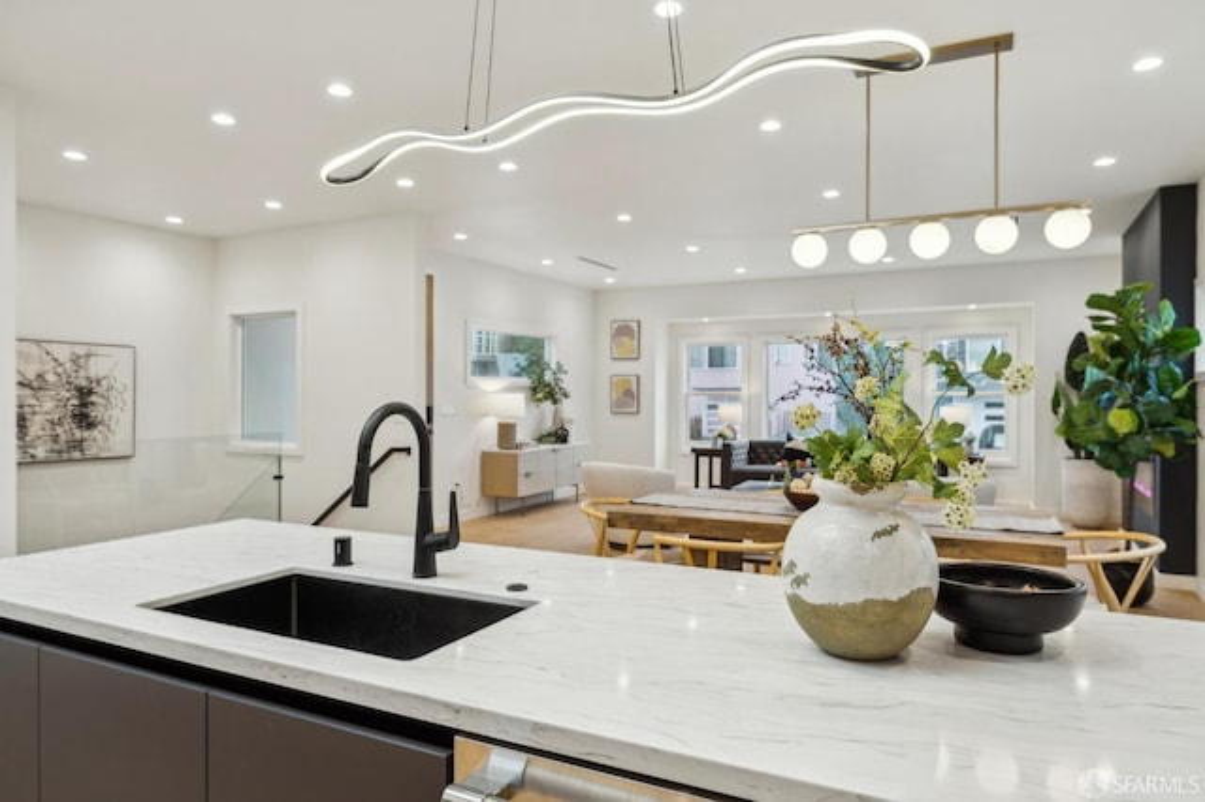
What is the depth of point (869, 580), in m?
1.08
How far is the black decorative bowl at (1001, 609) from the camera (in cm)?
112.5
